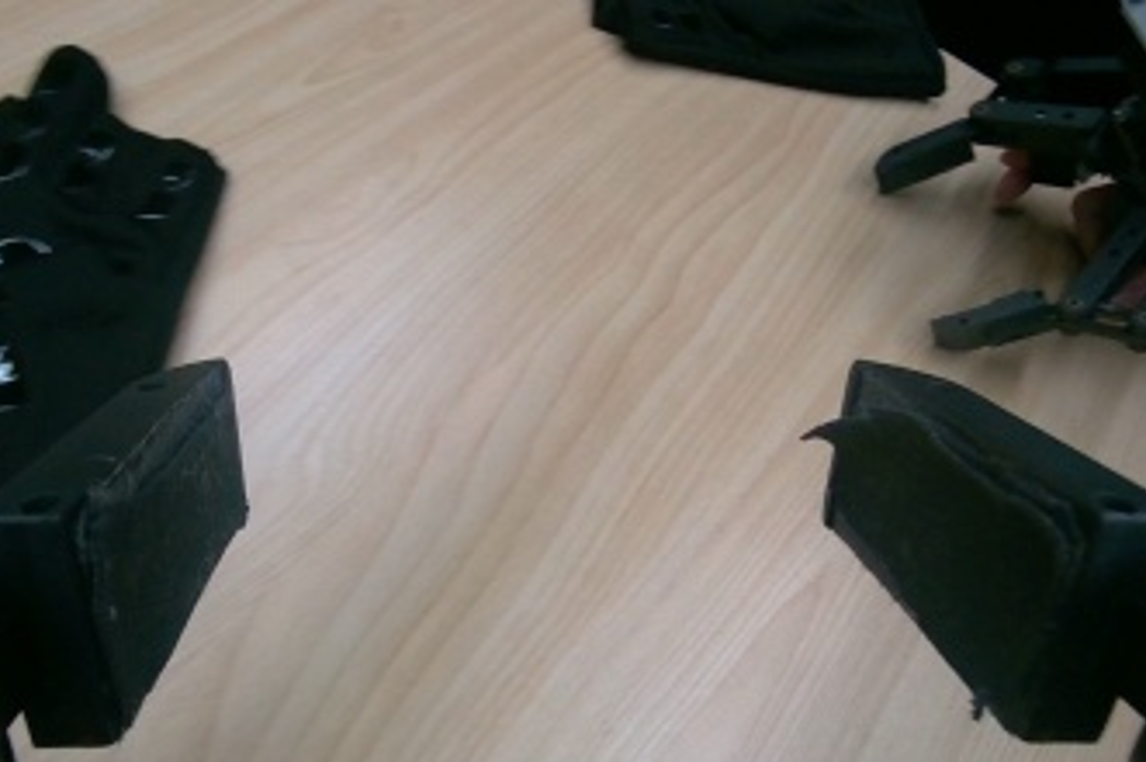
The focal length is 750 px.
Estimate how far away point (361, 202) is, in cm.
31.2
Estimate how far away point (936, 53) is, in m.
0.402
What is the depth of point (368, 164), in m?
0.324
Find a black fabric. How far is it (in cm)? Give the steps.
Pixel: (853, 46)
Edges: (628, 50), (936, 50)
Span in pixels = 936 - 628 = 308 px
True span ≈ 17.0 cm
Depth = focal length · true span / span in pixels = 750 · 17.0 / 308 = 41.4 cm
